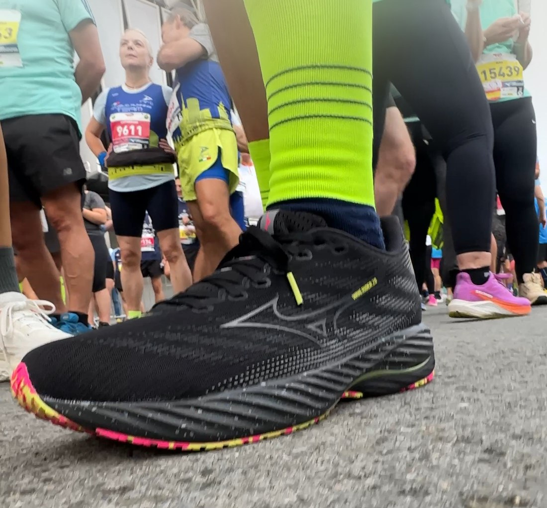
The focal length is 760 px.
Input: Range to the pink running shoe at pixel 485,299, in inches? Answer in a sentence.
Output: The distance from the camera to the pink running shoe at pixel 485,299 is 97.9 in.
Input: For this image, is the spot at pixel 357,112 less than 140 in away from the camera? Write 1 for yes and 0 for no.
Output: 1
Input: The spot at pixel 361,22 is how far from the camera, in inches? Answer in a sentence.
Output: Relative to the camera, the spot at pixel 361,22 sits at a depth of 55.5 in.
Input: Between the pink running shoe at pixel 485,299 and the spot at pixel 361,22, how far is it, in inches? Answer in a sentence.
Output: The straight-line distance between the spot at pixel 361,22 and the pink running shoe at pixel 485,299 is 52.5 in.
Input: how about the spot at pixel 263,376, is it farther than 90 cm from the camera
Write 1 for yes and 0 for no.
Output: 1
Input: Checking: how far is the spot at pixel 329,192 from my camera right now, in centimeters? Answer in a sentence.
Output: Looking through the camera, the spot at pixel 329,192 is about 140.5 cm away.
